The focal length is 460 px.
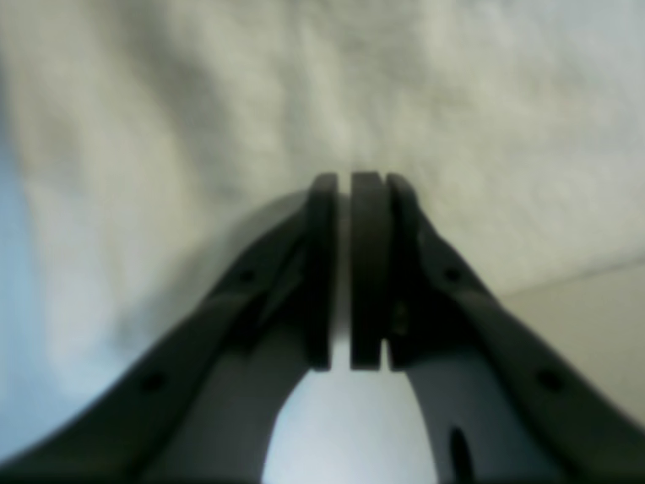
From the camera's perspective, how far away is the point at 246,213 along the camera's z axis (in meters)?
0.125

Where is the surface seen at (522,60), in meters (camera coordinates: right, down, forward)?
(0.058, -0.053, 0.127)

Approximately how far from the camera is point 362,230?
3.81 inches

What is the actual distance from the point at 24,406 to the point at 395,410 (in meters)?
0.099

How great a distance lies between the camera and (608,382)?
0.445 feet

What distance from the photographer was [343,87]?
125 mm

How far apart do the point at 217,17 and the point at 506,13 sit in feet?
0.264

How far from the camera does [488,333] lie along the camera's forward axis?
7.0cm

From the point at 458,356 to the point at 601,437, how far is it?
0.026m

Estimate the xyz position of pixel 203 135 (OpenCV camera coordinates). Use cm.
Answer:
(-3.1, -2.8, 12.3)

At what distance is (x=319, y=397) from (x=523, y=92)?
10.5cm

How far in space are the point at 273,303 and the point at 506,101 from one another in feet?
0.303

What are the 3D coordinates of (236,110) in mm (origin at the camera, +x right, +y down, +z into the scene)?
(-22, -35, 123)

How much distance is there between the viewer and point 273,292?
0.085 metres

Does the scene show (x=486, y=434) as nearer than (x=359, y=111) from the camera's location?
Yes

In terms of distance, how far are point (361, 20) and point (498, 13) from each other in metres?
0.040

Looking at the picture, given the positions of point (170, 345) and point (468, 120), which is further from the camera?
point (468, 120)

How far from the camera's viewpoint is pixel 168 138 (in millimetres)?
122

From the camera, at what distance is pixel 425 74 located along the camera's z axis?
0.413 feet

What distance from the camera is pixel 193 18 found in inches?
4.75

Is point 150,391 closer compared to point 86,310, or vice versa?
point 150,391
